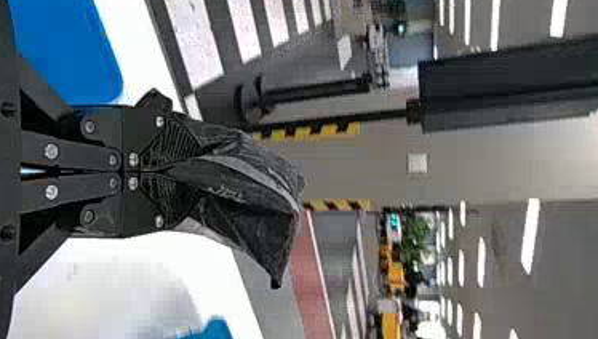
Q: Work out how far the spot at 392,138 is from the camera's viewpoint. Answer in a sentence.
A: It's about 7.6 feet away.
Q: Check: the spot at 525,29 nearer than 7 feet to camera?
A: no
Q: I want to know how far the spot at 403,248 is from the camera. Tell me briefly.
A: Depth: 27.1 feet.
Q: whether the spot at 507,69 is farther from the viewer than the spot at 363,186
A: no
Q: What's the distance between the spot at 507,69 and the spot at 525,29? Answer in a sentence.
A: My estimate is 12.0 feet.
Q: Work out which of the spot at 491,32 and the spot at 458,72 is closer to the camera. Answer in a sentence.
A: I'd say the spot at 458,72.
